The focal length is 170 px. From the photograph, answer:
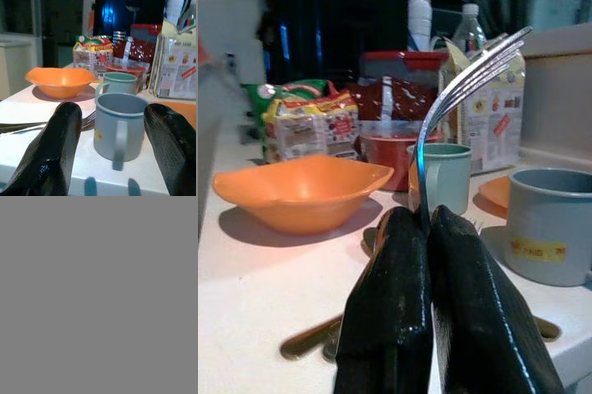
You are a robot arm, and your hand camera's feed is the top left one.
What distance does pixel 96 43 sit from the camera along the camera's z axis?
0.64 m

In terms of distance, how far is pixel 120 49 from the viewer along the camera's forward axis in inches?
22.14

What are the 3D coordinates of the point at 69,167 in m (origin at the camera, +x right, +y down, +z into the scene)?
(-0.013, 0.031, 0.075)

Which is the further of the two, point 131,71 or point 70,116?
point 131,71

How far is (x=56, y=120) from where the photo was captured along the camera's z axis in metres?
0.08

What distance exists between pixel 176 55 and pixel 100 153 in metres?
0.35

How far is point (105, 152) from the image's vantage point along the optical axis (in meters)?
0.24

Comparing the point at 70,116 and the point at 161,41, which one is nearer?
the point at 70,116

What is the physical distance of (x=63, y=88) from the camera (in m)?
0.38

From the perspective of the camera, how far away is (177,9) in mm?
626

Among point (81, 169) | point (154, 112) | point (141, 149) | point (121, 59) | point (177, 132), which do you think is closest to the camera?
point (177, 132)

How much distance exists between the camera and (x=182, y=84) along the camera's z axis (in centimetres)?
47.1

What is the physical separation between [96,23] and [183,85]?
0.44m

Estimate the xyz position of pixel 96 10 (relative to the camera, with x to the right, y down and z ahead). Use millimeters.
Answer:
(-5, -368, 694)

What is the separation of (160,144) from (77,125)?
0.147 ft

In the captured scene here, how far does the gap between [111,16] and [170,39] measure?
0.34 meters

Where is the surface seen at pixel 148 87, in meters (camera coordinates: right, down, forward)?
(0.167, -0.036, 0.549)

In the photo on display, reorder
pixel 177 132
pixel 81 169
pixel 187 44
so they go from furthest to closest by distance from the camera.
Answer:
pixel 187 44
pixel 81 169
pixel 177 132

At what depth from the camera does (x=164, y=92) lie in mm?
486

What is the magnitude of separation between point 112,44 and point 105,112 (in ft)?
1.42

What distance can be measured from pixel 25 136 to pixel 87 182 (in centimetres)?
13.6

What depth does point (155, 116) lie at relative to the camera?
8.4cm

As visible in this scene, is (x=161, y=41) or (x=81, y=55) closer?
(x=161, y=41)
